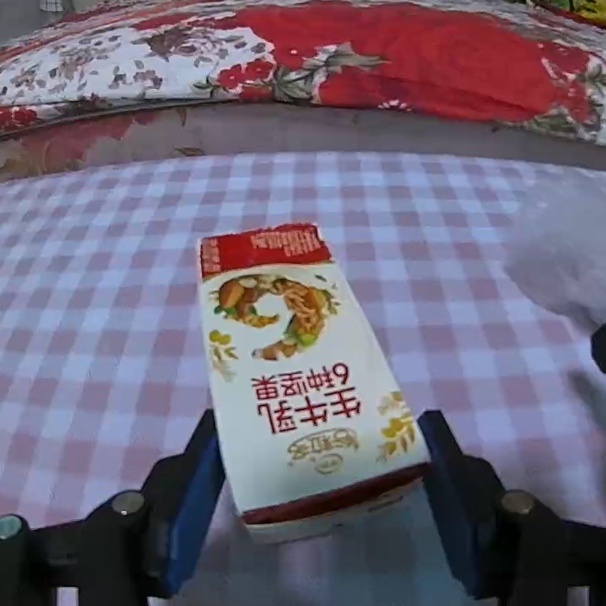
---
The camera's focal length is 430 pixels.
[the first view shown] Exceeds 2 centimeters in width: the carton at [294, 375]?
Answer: yes
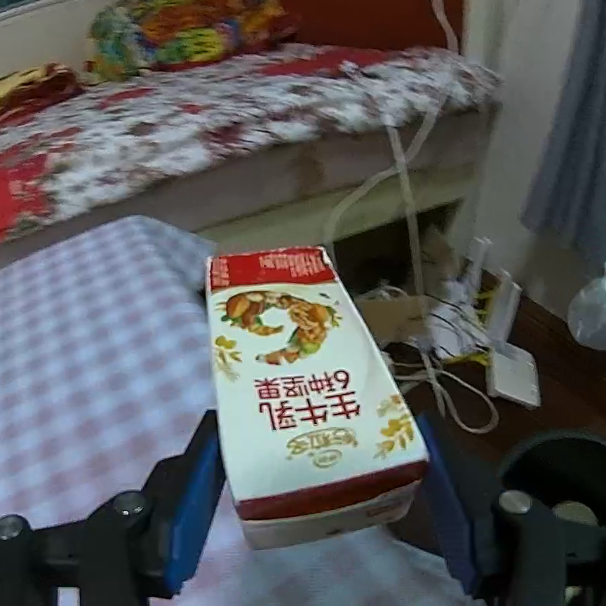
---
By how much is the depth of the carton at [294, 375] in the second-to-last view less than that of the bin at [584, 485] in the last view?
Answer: 34.3 centimeters
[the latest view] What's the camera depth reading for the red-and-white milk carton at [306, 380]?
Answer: ~11.6 centimeters
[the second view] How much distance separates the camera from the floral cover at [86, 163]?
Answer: ~44.0 centimeters
